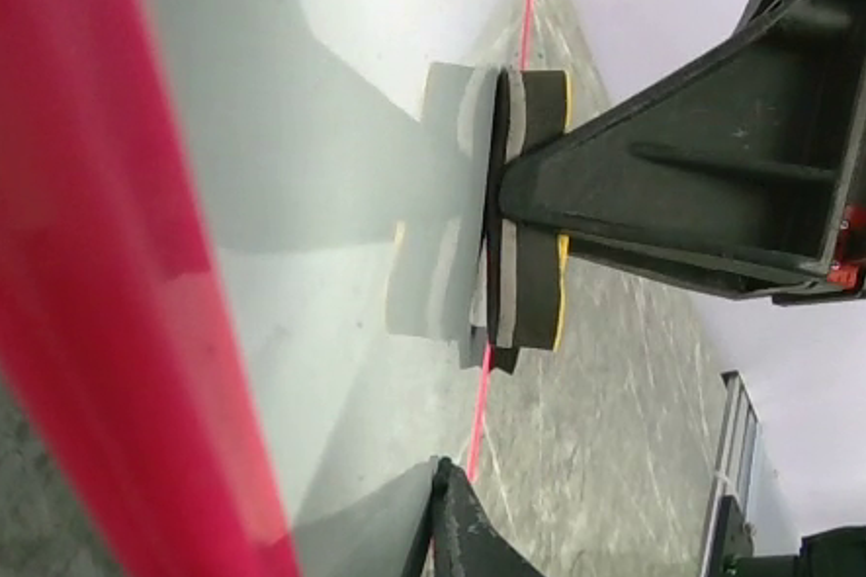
How far laterally do the gripper fingers have to travel to be aligned with the whiteboard at 331,122?
0.006 m left
